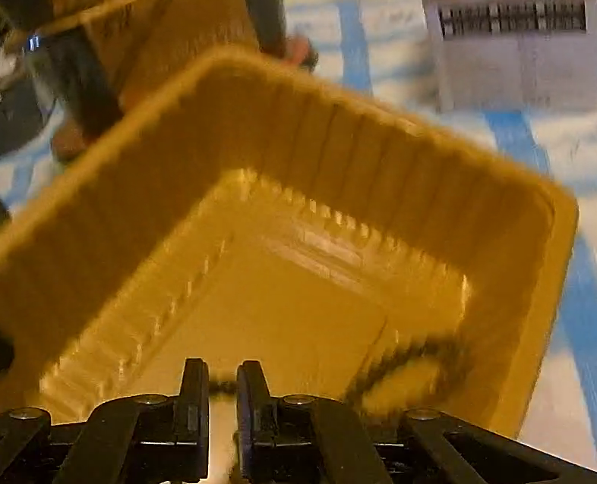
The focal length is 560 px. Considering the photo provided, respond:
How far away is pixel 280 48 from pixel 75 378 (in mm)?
264

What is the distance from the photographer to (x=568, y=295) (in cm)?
27.2

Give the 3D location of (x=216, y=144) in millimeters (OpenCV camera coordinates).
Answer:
(-45, -55, 315)

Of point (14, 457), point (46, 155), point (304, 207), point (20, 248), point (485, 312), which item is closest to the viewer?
point (14, 457)

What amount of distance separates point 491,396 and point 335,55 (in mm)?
468

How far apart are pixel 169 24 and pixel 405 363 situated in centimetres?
23.9

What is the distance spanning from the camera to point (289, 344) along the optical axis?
10.60 inches

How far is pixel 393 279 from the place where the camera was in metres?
0.30

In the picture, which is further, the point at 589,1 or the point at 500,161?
the point at 589,1

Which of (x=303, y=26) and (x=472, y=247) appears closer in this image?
(x=472, y=247)

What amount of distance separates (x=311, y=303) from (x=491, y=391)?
0.365ft

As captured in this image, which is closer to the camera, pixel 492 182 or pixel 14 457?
pixel 14 457

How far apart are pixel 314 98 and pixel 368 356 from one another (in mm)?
134

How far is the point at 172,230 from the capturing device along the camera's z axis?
0.30m

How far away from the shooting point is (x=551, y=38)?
363mm

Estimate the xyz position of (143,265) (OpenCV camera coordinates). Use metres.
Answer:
(-0.080, 0.013, 0.287)

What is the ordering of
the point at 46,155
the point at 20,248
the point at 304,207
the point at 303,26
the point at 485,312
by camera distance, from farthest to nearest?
the point at 303,26, the point at 46,155, the point at 304,207, the point at 485,312, the point at 20,248

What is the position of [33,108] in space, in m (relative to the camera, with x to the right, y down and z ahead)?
(-0.315, -0.163, 0.617)

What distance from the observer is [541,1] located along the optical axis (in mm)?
347

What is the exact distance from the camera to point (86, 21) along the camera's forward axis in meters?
0.30

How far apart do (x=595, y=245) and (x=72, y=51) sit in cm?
32.8

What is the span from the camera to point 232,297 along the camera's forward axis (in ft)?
0.93

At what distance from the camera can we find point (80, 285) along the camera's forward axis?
25.1cm
